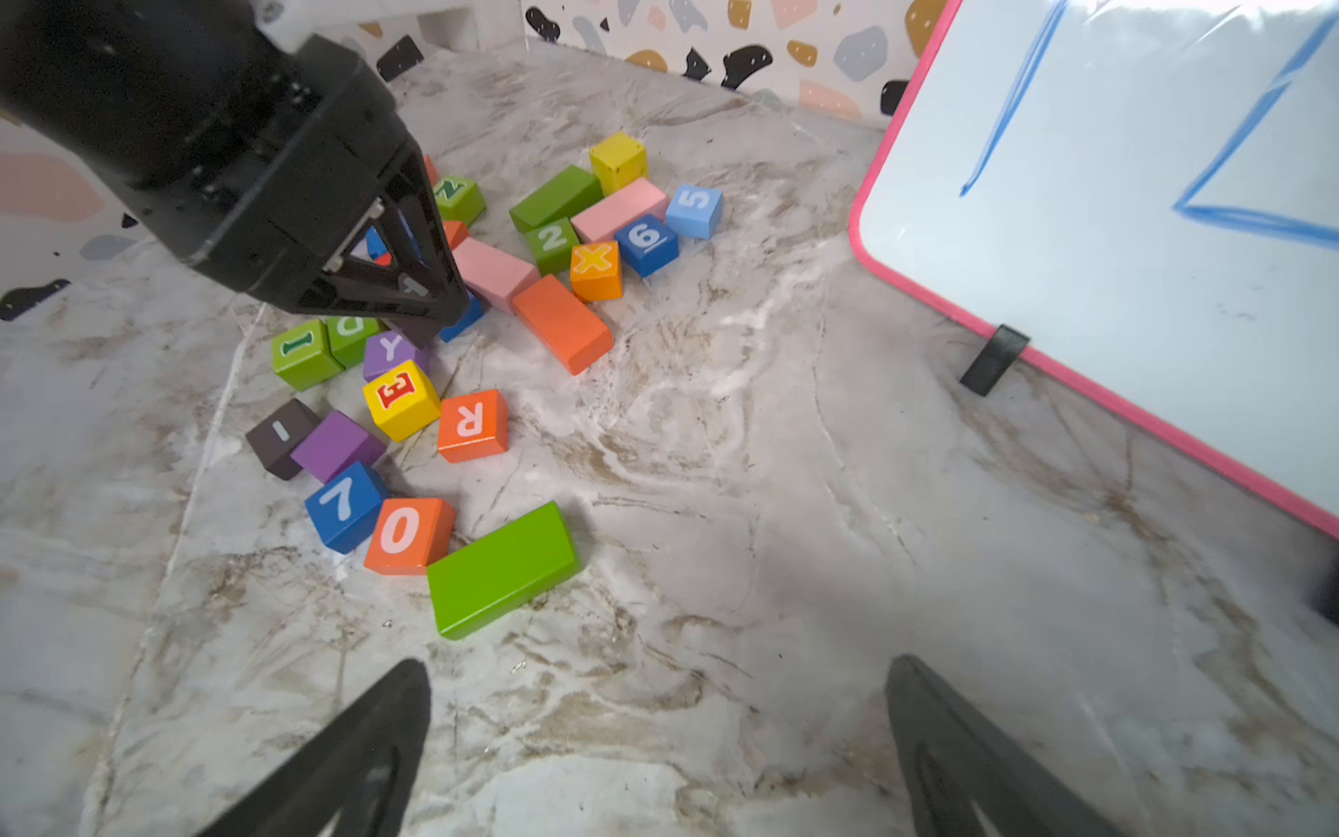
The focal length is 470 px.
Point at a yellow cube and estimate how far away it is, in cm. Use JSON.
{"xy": [402, 393], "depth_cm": 24.6}
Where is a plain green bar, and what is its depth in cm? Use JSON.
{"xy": [485, 579], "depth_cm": 19.6}
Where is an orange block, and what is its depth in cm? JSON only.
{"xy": [471, 431], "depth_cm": 23.4}
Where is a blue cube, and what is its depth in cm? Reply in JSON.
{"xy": [341, 507], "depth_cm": 22.0}
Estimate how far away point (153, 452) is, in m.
0.27
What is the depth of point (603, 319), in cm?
28.2
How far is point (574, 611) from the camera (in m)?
0.20
